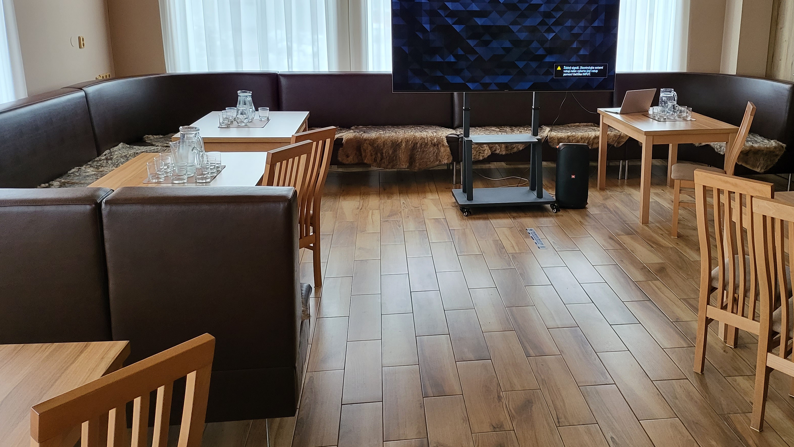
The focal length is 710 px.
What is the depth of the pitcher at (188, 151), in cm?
397.7
